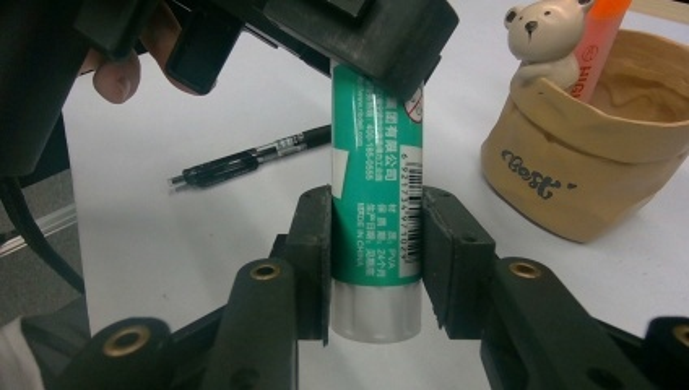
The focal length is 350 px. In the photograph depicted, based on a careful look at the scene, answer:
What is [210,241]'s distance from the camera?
0.205 meters

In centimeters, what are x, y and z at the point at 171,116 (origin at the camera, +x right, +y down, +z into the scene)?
(-14.6, -6.6, 29.9)

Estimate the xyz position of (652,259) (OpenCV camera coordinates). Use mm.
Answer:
(149, 31, 169)

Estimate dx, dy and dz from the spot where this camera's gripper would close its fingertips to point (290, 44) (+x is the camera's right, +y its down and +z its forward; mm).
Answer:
(-28, -60, 13)

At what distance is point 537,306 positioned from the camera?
0.059 m

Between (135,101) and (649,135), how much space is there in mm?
365

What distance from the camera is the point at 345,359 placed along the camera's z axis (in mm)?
154

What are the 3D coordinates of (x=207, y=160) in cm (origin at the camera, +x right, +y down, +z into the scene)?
(-9.9, -2.5, 25.5)

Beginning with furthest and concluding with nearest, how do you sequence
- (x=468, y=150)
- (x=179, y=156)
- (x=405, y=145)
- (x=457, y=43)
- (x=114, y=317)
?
(x=457, y=43) > (x=179, y=156) > (x=468, y=150) > (x=114, y=317) > (x=405, y=145)

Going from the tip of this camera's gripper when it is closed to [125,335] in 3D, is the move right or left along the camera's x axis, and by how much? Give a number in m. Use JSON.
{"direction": "left", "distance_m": 0.042}

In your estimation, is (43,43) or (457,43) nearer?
(43,43)

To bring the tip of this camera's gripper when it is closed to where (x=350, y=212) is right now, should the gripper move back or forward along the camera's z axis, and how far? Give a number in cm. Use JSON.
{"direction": "back", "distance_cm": 3.2}

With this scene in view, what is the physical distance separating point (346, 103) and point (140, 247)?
18.4cm

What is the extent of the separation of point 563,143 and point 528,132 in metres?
0.016

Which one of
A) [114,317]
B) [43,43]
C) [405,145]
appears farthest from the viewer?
[114,317]

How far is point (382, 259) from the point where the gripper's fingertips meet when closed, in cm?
3.1

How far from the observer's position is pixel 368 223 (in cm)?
7.9

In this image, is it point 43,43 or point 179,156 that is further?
point 179,156

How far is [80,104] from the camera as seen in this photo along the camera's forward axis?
1.078 feet

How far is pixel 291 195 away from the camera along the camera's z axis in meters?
0.223

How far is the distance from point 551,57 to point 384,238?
0.378 feet

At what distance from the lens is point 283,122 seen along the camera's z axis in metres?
0.275

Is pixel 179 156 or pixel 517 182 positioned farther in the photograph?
pixel 179 156

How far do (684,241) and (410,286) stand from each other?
17.4cm

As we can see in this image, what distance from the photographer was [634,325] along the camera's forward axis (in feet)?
0.492

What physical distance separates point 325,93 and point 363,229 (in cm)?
23.7

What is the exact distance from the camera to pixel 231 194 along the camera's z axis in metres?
0.230
